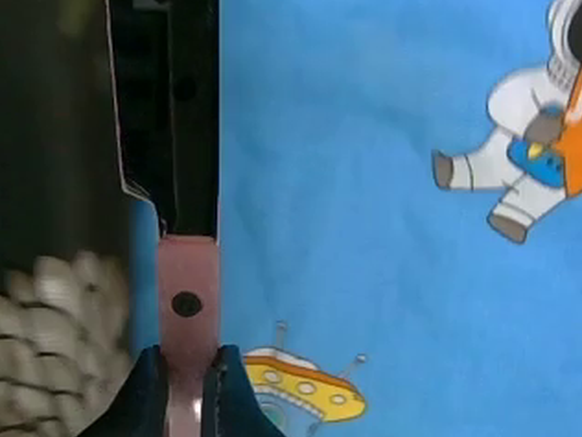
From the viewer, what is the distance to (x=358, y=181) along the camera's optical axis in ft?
0.677

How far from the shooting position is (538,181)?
0.202m

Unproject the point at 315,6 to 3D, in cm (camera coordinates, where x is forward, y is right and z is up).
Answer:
(19.1, 0.6, 5.4)

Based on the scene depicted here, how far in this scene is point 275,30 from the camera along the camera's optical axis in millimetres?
194

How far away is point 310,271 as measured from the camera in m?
0.217

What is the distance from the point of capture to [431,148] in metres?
0.202

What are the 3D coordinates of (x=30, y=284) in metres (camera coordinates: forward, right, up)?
(0.216, -0.080, -0.020)

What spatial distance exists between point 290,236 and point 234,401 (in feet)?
0.356

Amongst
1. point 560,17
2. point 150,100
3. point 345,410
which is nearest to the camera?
point 150,100

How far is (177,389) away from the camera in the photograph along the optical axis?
114mm

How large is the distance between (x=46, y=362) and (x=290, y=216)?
88 millimetres

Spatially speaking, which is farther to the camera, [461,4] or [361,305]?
[361,305]

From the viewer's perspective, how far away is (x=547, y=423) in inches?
8.97

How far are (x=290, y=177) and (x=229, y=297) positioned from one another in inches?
1.69

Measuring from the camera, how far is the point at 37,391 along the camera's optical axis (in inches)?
8.70

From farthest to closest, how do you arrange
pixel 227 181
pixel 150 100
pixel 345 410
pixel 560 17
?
pixel 345 410 → pixel 227 181 → pixel 560 17 → pixel 150 100

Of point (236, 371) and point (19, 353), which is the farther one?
point (19, 353)

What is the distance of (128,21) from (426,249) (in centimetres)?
12.1

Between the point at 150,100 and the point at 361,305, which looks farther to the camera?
the point at 361,305

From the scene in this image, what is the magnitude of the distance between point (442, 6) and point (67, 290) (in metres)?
0.130

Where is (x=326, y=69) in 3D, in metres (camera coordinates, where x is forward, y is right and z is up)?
(0.196, 0.009, 0.039)

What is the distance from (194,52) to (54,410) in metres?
0.146

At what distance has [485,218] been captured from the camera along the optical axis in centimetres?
20.7
